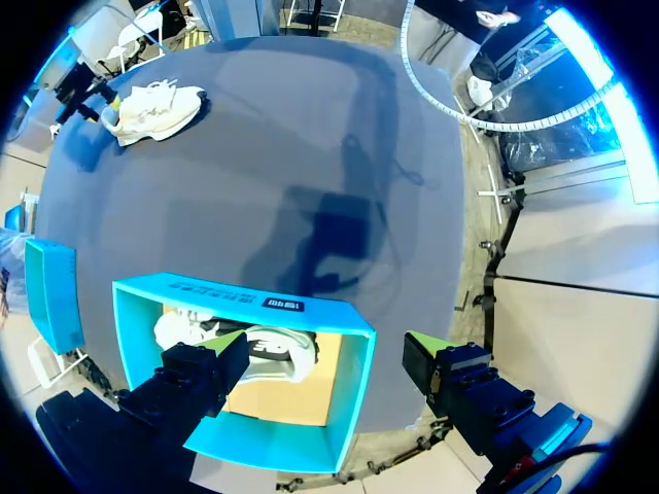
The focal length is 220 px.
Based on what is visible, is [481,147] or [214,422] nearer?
[214,422]

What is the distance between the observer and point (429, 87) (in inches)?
15.62

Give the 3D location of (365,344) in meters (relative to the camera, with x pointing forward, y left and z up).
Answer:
(0.243, -0.045, -0.111)

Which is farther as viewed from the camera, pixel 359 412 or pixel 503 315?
pixel 503 315

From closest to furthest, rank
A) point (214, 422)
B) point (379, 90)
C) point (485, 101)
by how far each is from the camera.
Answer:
point (214, 422)
point (379, 90)
point (485, 101)

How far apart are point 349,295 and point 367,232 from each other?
11.6cm

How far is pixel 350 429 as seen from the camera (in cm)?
23.1

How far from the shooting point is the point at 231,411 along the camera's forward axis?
0.341 metres

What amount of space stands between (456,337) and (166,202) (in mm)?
1682

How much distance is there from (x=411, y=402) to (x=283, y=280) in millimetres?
409

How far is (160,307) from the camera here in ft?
1.058

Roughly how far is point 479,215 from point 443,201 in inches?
48.29

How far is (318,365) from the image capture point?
1.189 feet

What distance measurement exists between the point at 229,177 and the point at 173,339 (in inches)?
11.73

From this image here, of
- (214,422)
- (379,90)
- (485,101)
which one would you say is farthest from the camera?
(485,101)

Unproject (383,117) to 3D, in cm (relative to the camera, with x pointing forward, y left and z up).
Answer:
(38.0, -11.6, 27.9)

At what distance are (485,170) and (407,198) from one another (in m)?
1.502

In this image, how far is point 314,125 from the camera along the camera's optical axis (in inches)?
14.37

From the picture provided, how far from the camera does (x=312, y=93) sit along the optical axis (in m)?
0.364

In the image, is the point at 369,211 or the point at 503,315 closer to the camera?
the point at 369,211

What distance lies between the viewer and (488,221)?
1.280 meters

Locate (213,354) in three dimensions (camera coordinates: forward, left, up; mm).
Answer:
(68, 43, -39)

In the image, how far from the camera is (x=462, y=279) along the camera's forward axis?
4.104 feet
